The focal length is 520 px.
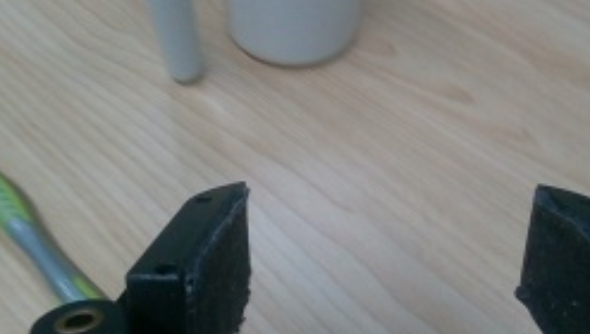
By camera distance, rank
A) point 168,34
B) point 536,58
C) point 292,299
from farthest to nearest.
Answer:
point 536,58, point 168,34, point 292,299

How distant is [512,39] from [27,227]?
10.27 inches

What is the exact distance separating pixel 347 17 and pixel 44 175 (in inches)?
6.06

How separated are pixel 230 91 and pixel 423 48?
0.357ft

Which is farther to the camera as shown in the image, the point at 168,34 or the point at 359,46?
the point at 359,46

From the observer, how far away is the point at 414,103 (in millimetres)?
259

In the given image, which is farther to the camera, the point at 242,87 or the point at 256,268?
the point at 242,87

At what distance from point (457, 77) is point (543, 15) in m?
0.085

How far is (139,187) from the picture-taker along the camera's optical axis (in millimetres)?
224

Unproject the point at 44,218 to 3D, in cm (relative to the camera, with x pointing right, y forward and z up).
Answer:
(-10.0, 21.4, -2.1)

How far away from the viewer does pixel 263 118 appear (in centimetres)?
24.9

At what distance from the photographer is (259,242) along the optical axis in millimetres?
210

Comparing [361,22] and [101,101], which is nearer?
[101,101]

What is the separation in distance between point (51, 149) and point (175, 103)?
0.057 m

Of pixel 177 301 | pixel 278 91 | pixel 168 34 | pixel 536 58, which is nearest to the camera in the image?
pixel 177 301

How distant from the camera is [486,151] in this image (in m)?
0.242

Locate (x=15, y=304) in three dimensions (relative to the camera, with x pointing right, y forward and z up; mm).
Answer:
(-101, 192, -50)

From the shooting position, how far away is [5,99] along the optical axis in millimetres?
253

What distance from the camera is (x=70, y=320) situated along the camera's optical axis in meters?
0.071

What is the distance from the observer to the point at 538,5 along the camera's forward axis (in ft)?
1.026

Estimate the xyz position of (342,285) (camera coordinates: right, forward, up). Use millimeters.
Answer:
(19, 200, -46)

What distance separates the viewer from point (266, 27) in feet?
0.821

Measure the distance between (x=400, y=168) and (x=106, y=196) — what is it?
0.127 metres
